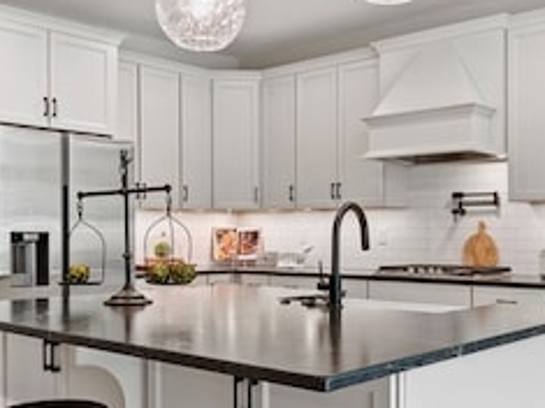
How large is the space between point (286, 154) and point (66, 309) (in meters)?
3.50

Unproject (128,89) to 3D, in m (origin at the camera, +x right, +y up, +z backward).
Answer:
(-1.04, 0.83, -5.53)

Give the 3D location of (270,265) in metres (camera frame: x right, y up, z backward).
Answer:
(0.00, -0.51, -6.01)

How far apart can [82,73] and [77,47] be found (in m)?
0.16

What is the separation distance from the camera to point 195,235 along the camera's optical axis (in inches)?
247

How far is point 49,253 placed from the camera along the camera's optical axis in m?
4.45

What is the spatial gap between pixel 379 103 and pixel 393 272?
1211mm

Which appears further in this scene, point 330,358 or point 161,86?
point 161,86

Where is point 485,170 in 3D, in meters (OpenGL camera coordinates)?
(1.47, 0.23, -4.94)

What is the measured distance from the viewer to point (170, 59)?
6111mm

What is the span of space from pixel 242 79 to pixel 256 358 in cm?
479

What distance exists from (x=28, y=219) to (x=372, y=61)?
2589 mm

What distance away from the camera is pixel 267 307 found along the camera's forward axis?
2.52 meters

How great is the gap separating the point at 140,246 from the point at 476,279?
275 cm

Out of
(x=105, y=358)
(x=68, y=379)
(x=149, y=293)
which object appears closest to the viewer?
(x=105, y=358)

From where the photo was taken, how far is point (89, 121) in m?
5.02

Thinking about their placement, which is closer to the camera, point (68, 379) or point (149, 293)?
point (68, 379)

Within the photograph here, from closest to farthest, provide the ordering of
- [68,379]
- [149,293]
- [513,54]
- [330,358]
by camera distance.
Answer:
[330,358], [68,379], [149,293], [513,54]

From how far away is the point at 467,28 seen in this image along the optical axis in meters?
4.65

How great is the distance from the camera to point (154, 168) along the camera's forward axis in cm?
560

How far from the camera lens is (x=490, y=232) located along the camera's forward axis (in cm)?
487

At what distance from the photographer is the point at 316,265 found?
19.0 ft

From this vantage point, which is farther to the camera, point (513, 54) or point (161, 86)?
point (161, 86)
